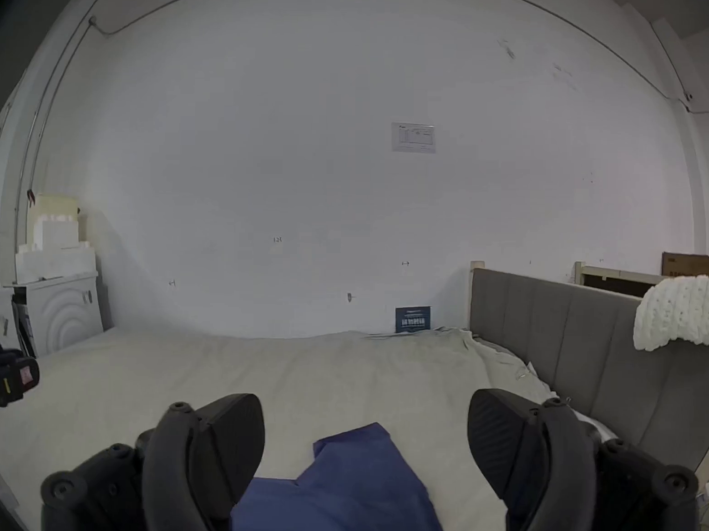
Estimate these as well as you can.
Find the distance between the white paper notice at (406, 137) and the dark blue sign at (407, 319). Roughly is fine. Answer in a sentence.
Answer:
That's roughly 91 centimeters.
